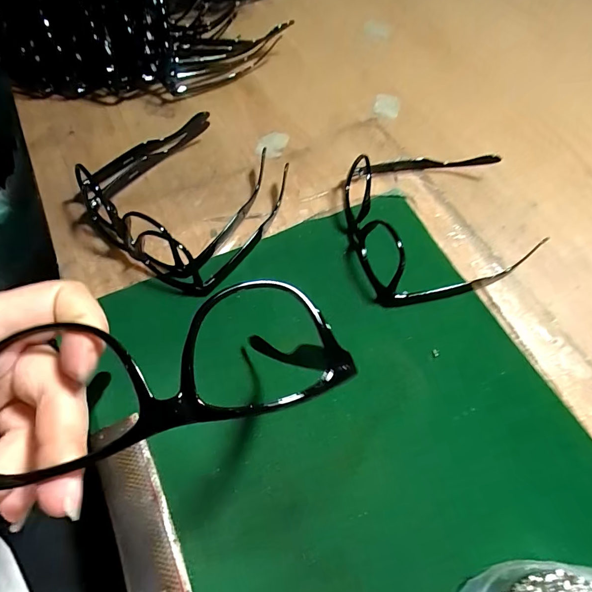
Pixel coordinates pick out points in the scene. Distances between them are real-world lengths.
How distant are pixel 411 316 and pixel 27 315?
0.875 feet

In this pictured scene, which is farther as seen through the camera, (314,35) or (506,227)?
(314,35)

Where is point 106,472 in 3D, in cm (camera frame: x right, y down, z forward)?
(-12.6, 11.7, 25.7)

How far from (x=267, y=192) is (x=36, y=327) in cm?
27.9

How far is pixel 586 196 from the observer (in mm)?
391

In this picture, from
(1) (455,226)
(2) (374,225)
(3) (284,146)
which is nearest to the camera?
(2) (374,225)

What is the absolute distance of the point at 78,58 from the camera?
396 millimetres

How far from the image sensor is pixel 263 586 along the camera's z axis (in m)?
0.234

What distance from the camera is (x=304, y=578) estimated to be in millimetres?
238

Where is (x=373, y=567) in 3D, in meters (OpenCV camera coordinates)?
(0.049, 0.170, 0.244)

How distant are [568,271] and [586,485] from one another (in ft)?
0.587

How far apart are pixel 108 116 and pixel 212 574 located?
42.8 centimetres

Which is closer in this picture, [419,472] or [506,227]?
[419,472]

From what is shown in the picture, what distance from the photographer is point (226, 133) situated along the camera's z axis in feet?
1.361

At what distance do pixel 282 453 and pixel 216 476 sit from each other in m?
0.047

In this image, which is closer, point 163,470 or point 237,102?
point 163,470

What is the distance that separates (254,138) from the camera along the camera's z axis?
16.37 inches

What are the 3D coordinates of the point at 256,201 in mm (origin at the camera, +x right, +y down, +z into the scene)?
(-38, -91, 369)

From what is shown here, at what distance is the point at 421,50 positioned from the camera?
50.8cm

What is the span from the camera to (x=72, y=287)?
0.152 m

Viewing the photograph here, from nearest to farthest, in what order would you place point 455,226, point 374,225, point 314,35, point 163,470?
point 163,470
point 374,225
point 455,226
point 314,35

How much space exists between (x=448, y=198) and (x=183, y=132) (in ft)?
0.924

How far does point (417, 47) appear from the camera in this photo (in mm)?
506
